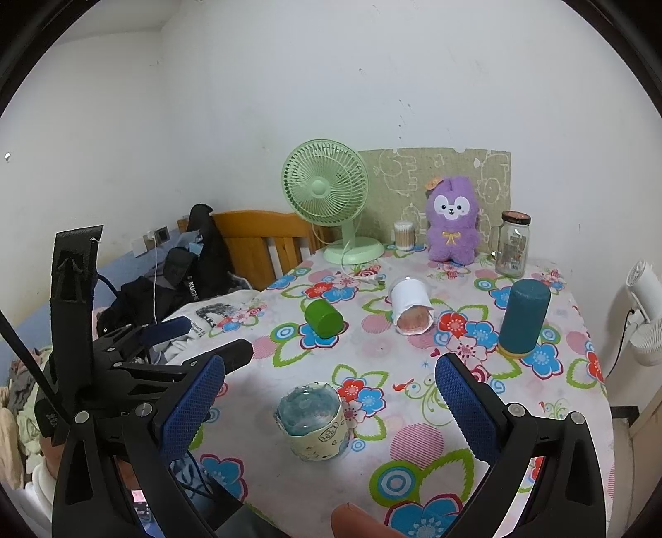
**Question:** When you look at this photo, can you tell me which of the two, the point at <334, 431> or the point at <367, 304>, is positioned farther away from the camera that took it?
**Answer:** My answer is the point at <367, 304>.

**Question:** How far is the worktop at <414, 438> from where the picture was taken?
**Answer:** That's 9.0 in.

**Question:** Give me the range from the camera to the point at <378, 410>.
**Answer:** I'd estimate 10.8 in.

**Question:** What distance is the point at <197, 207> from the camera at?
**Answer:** It's about 40.4 in away.

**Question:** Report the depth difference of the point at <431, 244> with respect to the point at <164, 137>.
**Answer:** That's about -17.7 in.

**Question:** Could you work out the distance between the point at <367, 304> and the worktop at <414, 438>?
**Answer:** Roughly 11.2 in in a straight line.

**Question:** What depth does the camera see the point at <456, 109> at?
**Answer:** It's roughly 18.6 in from the lens.

